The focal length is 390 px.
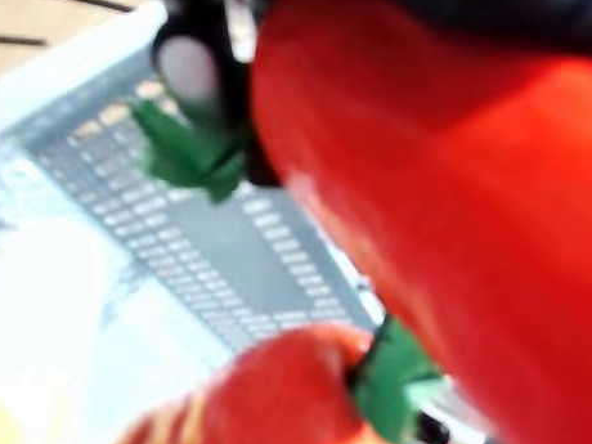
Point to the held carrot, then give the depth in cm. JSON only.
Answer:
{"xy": [507, 229], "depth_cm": 4.3}

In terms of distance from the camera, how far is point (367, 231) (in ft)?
0.198

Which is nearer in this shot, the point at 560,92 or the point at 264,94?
the point at 560,92

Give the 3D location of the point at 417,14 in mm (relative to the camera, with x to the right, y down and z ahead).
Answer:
(17, -30, 53)

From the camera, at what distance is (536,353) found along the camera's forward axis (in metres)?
0.042

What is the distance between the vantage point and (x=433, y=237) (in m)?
0.050

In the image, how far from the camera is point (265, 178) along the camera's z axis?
10.8 centimetres

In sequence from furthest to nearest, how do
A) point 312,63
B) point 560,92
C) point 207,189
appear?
1. point 207,189
2. point 312,63
3. point 560,92

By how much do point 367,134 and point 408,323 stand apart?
0.031 meters

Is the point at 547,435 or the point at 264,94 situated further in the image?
the point at 264,94

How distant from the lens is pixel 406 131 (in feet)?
0.169

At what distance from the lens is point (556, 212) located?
0.131ft

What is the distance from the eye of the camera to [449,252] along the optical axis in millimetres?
49

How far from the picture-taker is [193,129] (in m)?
0.105

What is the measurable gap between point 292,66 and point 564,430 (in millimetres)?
63

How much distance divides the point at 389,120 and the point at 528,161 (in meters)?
0.019

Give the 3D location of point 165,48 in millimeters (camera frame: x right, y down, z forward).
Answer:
(-26, -35, 80)

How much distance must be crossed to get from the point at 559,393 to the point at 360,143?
1.54 inches
